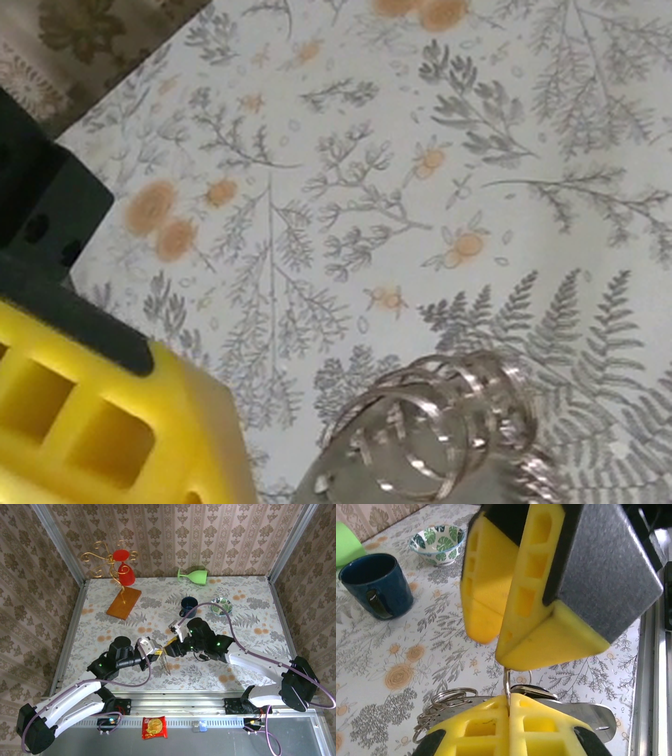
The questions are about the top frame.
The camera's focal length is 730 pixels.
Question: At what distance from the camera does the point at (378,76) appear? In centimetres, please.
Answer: 42.7 centimetres, roughly.

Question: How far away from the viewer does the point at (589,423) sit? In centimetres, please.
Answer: Somewhere near 26.7 centimetres.

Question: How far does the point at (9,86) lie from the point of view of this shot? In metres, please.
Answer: I'd say 0.605 metres.

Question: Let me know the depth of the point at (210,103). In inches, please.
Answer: It's 19.4 inches away.

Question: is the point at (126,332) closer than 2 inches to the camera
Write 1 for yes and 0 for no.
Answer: 0

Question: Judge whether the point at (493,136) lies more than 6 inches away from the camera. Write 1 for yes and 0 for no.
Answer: 1

